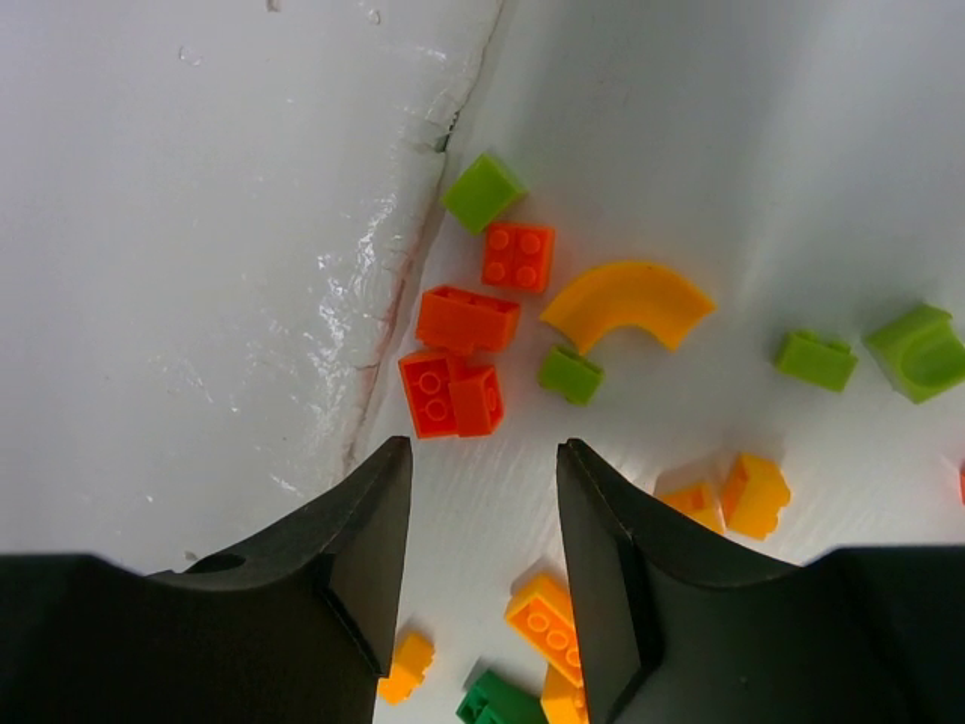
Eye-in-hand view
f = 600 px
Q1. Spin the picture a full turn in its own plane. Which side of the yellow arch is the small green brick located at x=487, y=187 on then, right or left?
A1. left

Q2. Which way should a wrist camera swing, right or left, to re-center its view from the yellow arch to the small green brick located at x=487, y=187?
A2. left

